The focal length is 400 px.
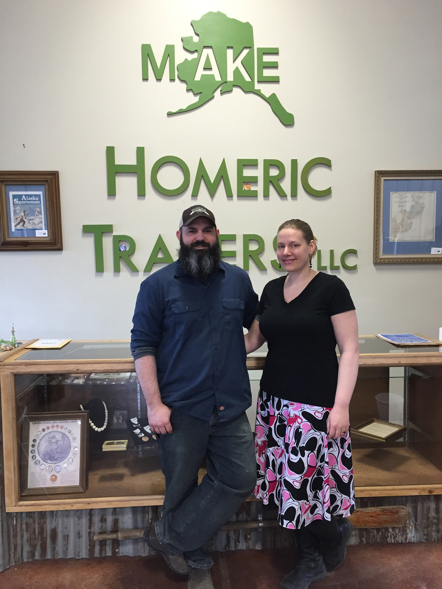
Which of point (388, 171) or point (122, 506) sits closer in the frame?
point (122, 506)

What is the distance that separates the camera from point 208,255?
1631 millimetres

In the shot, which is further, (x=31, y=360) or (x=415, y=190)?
(x=415, y=190)

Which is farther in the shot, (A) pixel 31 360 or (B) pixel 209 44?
(B) pixel 209 44

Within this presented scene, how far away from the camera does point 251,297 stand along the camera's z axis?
70.1 inches

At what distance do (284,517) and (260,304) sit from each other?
854 mm

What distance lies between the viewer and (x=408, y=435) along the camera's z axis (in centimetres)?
205

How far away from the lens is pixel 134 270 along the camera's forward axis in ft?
8.48

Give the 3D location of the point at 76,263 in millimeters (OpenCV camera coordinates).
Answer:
(-920, -195, 2576)

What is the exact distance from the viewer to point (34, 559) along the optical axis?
1872 mm

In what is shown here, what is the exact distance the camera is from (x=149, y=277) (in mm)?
1658

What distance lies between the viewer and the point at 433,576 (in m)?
1.75

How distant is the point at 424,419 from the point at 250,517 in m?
0.98

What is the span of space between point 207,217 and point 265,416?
88cm

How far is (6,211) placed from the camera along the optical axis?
8.20 ft

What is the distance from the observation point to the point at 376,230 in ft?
8.77

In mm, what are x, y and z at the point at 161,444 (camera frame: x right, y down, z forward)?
(-250, 623, 1683)

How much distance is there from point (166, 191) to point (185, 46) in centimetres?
89

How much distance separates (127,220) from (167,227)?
0.84 feet

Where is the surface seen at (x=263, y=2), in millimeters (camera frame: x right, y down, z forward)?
(264, -1821, 2520)

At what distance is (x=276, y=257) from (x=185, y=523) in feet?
5.39
